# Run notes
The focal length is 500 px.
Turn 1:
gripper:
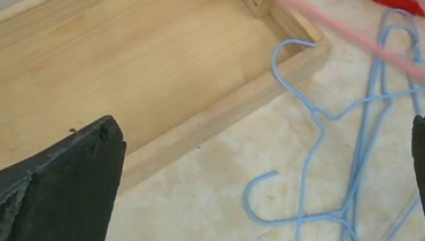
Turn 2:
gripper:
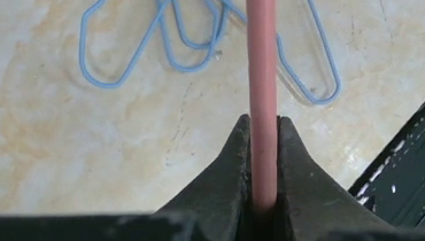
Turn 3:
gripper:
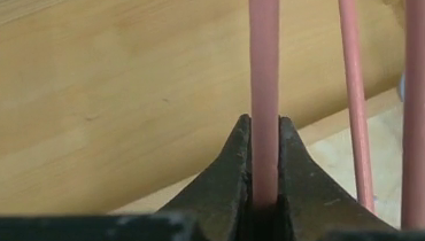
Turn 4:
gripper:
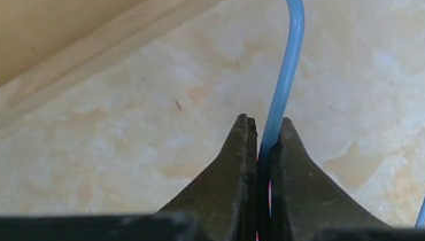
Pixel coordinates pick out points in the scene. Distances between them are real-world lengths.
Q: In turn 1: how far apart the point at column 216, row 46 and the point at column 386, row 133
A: 22.7 cm
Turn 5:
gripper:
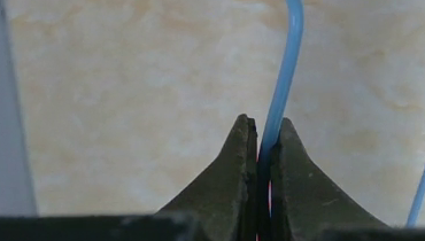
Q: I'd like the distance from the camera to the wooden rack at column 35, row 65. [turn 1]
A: 58.7 cm
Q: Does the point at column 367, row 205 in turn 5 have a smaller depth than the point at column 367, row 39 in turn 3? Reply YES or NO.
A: YES
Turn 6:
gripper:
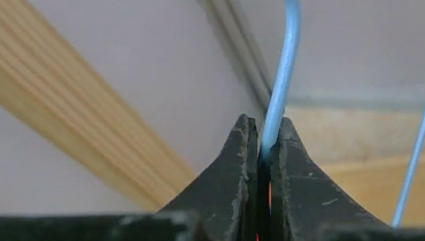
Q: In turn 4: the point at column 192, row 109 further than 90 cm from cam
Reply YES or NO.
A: NO
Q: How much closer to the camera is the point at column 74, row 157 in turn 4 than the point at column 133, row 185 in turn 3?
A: 6.3 cm
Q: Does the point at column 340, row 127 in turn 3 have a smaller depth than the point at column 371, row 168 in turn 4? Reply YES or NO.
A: NO
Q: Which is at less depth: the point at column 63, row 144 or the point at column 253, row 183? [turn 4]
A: the point at column 253, row 183
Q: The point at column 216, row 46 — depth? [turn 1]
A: 60.1 cm
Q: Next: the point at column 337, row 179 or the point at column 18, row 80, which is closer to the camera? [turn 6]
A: the point at column 18, row 80
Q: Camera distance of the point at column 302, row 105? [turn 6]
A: 74.3 cm
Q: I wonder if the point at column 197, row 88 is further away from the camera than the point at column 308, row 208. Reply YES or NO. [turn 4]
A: YES
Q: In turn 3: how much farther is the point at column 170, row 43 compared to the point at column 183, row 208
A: 40.4 cm
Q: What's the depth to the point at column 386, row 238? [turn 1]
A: 52.0 cm
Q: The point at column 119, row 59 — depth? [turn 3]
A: 48.8 cm
